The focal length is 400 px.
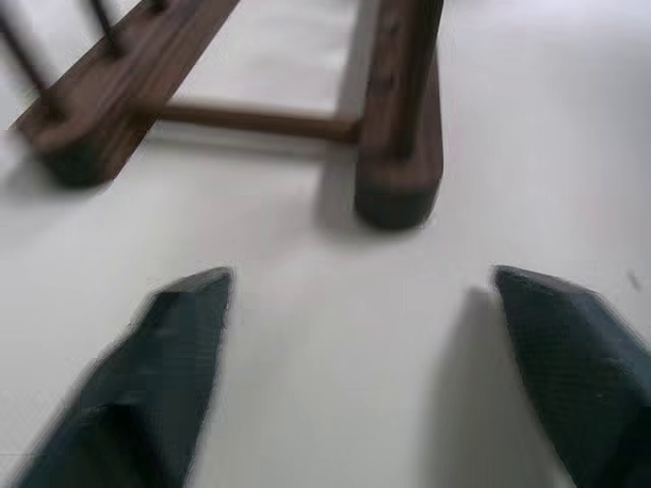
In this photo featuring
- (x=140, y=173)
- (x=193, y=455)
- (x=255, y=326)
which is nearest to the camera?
(x=193, y=455)

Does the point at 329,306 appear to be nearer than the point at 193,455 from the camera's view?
No

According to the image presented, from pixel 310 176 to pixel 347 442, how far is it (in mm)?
84

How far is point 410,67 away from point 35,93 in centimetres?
11.7

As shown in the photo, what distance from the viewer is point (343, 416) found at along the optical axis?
0.089 metres

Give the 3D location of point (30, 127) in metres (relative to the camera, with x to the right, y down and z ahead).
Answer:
(-0.094, -0.038, 0.127)

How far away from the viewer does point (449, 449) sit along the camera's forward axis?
0.280 feet

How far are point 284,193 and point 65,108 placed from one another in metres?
0.078

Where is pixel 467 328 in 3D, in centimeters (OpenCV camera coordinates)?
(3.6, 2.2, 10.3)

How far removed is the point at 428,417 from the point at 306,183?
80 mm

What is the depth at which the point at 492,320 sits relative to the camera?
10.5 cm

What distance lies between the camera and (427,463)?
8.4cm

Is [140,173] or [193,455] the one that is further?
[140,173]

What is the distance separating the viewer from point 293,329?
0.332 ft

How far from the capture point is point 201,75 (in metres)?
0.180

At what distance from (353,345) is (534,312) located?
0.042 m

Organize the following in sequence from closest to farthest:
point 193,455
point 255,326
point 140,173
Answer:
point 193,455 → point 255,326 → point 140,173

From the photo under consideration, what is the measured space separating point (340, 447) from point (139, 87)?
5.54 inches

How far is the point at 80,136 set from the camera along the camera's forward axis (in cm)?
12.5

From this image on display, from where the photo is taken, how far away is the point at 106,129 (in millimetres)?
135

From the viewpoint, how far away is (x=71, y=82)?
141 mm

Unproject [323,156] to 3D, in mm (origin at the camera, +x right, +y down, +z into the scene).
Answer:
(0, -32, 143)

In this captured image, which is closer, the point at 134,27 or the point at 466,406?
the point at 466,406
